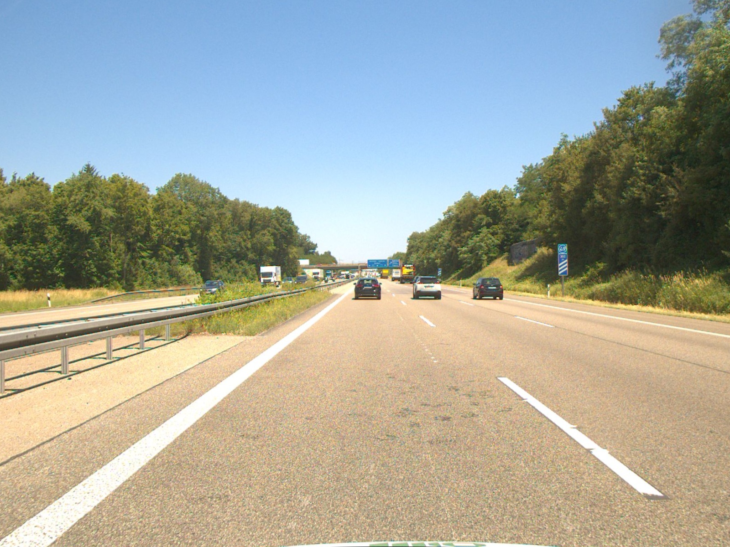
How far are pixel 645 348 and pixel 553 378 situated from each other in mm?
5665

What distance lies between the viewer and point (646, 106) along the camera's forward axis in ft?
167

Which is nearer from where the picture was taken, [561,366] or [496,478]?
[496,478]

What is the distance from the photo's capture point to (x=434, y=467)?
5829 millimetres

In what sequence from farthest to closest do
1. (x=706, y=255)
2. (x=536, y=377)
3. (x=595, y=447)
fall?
1. (x=706, y=255)
2. (x=536, y=377)
3. (x=595, y=447)

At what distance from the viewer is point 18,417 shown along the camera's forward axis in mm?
8080

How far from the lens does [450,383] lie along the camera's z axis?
10575 millimetres

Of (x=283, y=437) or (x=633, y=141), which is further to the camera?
(x=633, y=141)

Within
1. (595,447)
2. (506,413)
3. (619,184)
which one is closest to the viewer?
(595,447)

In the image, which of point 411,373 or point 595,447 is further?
point 411,373

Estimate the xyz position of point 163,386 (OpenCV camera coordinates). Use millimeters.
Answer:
(-2753, 1481, 10190)

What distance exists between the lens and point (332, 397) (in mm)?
9290

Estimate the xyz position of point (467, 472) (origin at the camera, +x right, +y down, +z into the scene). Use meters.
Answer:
(0.80, 1.48, 5.74)

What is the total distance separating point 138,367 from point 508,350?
7410 mm

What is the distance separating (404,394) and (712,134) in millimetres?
36171

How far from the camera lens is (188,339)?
17747mm

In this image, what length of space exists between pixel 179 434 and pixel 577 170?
70.5 meters

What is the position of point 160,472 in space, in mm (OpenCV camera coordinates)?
(-1574, 1468, 5748)

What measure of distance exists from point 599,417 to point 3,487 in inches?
228

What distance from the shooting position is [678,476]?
5664mm

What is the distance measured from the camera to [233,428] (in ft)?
24.3

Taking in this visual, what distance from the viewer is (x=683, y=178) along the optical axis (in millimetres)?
41268

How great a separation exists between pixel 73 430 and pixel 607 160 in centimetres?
5838
